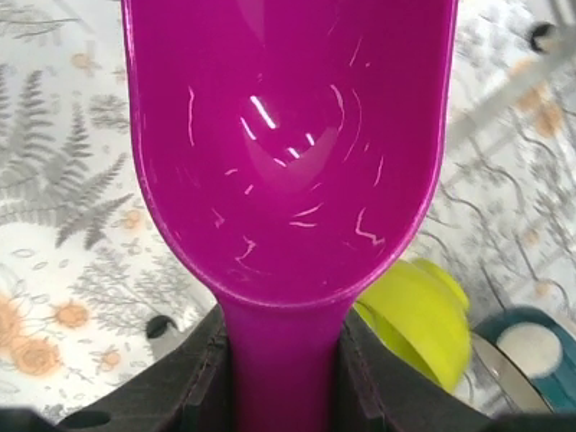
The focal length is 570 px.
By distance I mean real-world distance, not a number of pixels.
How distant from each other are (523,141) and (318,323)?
1.415 ft

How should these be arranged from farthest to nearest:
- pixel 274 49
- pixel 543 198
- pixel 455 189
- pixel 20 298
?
pixel 543 198 → pixel 455 189 → pixel 20 298 → pixel 274 49

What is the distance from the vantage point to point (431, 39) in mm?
98

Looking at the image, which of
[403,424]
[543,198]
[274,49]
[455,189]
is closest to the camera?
[403,424]

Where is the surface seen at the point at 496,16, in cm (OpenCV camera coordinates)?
(16.3, -15.6, 44.6)

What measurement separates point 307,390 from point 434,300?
0.250 meters

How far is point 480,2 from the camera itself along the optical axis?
43.9cm

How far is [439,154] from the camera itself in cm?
10.5

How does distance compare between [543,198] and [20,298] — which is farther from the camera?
[543,198]

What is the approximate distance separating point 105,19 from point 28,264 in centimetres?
16.8

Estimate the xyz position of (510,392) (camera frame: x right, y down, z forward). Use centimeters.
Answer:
(18.0, 14.3, 45.0)

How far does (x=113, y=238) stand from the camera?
393 millimetres

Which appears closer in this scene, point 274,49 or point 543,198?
point 274,49

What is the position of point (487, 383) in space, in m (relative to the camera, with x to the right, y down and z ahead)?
(0.187, 0.157, 0.520)

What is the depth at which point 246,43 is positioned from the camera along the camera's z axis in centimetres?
10.2

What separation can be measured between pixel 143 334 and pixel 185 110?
34.3cm

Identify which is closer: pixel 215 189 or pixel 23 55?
pixel 215 189

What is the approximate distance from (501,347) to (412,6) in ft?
1.190

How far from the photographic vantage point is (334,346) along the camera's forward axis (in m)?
0.114

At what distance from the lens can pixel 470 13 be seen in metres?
0.438

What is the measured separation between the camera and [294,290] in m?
0.105

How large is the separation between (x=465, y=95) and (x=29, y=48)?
318 mm

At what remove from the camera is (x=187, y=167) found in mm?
106
